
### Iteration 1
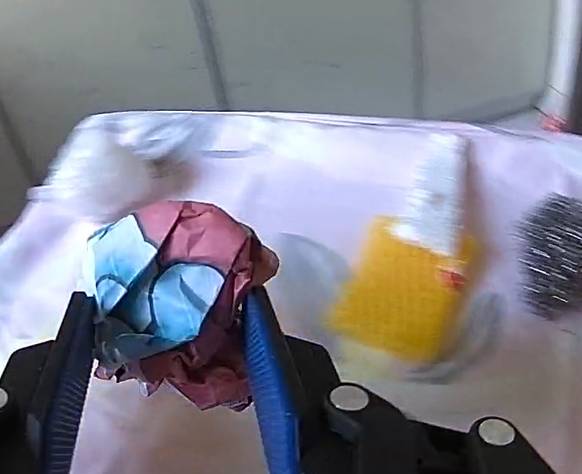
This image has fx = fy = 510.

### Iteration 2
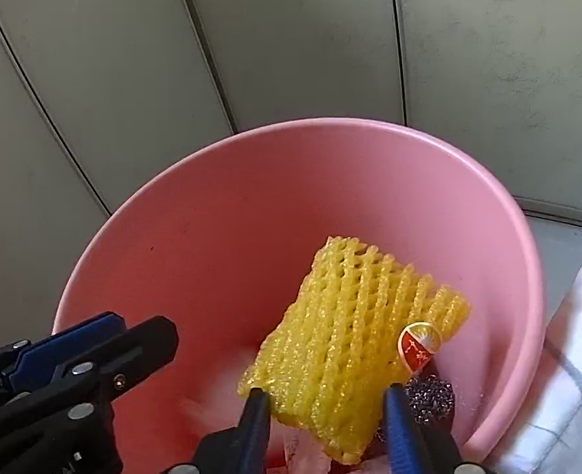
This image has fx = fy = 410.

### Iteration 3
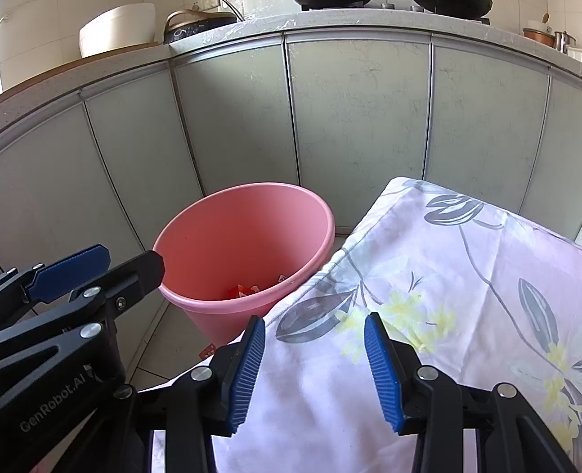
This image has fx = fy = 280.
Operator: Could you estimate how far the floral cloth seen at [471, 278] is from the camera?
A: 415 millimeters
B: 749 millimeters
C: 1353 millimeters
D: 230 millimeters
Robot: D
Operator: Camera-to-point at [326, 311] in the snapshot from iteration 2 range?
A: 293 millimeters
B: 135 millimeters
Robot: B
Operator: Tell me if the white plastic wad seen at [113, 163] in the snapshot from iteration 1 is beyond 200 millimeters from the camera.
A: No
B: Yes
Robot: B
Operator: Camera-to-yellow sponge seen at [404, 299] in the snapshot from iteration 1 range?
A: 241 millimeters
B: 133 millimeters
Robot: A
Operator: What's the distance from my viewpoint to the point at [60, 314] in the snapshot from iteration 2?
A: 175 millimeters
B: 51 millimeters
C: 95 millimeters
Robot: A
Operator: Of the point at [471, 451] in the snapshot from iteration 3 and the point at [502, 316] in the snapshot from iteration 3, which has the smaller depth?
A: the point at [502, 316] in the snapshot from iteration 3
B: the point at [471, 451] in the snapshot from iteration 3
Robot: B
